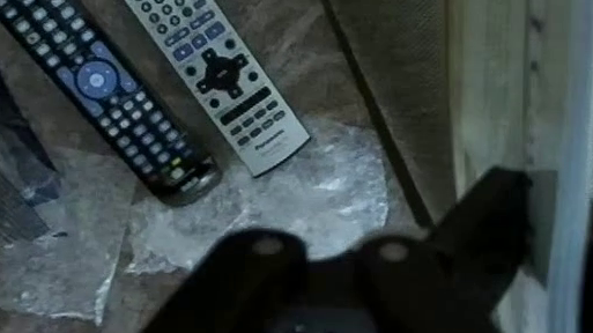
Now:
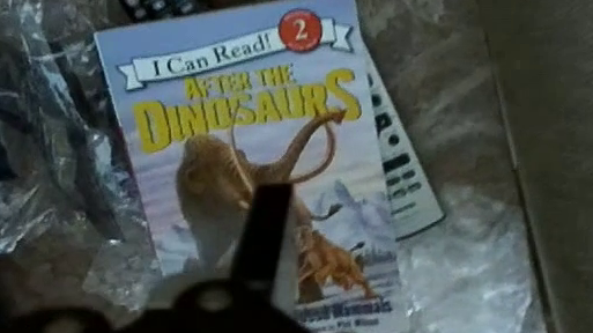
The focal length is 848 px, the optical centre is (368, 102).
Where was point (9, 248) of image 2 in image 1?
out of view
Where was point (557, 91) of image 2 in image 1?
out of view
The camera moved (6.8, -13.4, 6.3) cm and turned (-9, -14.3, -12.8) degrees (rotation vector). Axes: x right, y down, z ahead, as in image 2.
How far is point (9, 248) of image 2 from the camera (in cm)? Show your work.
Match in image 1: out of view, so can't triangulate
Depth by eye ~ 54.0 cm
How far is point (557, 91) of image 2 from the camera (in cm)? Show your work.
Match in image 1: out of view, so can't triangulate
Depth by eye ~ 41.3 cm
